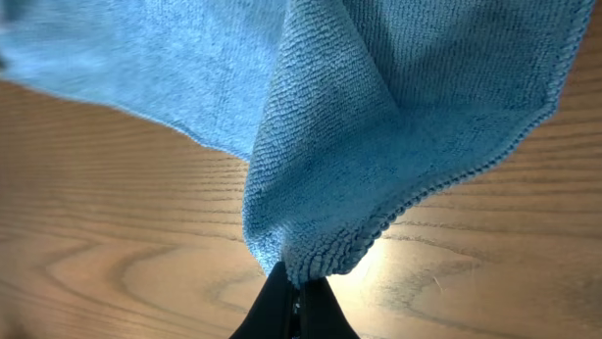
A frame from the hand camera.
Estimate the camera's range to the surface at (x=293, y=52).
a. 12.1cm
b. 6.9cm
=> a
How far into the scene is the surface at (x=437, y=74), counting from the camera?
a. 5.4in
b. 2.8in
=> a
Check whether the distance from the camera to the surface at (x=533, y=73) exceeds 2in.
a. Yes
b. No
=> a
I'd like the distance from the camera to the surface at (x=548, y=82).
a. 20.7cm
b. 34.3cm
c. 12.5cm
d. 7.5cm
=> c
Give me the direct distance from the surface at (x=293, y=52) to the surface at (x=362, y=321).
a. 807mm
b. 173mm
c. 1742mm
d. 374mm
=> b
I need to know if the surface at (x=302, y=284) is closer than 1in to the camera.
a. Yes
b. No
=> b
